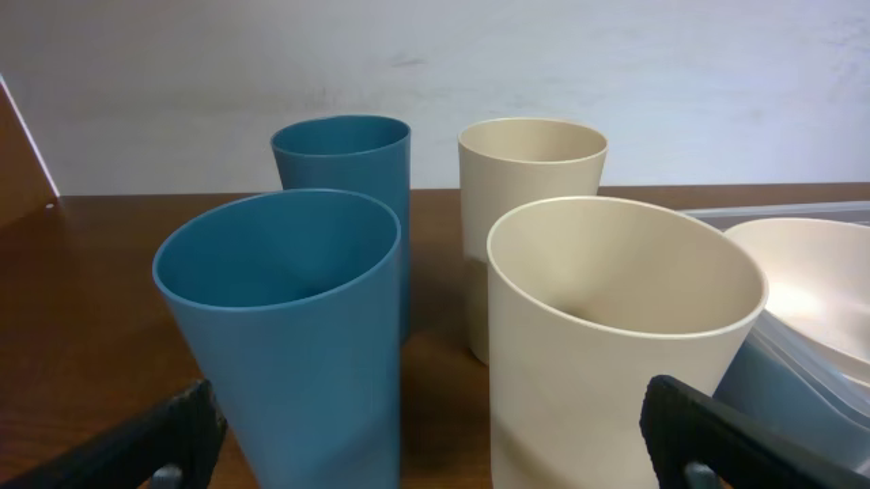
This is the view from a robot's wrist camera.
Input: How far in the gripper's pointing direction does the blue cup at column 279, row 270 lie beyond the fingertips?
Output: 112 millimetres.
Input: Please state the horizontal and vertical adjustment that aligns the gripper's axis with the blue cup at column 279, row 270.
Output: Left 74 millimetres, then down 31 millimetres.
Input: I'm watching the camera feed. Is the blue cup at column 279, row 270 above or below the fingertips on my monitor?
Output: Above.
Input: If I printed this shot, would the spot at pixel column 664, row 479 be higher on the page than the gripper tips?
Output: No.
